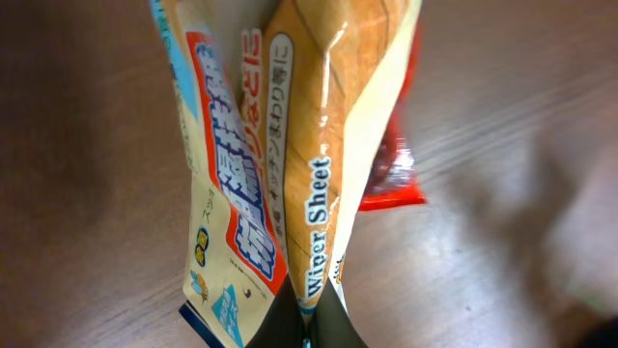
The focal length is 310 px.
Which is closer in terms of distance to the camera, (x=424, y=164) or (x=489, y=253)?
(x=424, y=164)

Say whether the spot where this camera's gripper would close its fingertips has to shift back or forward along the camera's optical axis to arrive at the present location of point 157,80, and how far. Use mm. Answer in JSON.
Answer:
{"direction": "forward", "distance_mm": 137}

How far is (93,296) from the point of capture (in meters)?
0.249

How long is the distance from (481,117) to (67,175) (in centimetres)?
36.2

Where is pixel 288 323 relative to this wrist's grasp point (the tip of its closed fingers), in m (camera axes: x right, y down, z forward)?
(-0.003, -0.004, -0.032)

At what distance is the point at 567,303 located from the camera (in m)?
0.393

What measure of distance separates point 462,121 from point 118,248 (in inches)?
12.80

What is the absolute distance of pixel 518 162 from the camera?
330 millimetres

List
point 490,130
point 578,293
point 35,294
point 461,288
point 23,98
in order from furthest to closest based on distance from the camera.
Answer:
point 578,293, point 461,288, point 490,130, point 35,294, point 23,98

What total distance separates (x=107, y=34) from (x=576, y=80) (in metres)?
0.441

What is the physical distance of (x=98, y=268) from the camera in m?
0.246

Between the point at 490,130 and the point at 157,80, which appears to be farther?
the point at 490,130

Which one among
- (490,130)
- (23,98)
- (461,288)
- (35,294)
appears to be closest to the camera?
(23,98)

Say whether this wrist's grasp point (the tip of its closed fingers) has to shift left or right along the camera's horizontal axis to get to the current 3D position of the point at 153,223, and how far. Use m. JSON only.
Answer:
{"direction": "left", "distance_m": 0.125}

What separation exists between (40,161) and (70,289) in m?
0.102

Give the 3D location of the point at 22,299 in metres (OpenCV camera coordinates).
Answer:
(-0.219, 0.095, 0.237)

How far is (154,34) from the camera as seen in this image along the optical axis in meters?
0.227

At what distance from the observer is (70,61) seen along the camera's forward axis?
217 millimetres

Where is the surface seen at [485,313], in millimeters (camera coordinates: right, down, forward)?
(205, 162, 361)

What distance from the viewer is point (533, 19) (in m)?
0.303

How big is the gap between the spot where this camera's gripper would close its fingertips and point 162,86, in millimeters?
203

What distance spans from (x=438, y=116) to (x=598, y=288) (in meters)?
0.341

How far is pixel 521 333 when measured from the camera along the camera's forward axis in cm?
38.4

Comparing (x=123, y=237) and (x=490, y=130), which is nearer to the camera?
(x=123, y=237)

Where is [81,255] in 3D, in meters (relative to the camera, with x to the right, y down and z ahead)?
(-0.178, 0.063, 0.242)

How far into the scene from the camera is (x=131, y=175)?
240 mm

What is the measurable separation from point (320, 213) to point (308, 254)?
10 mm
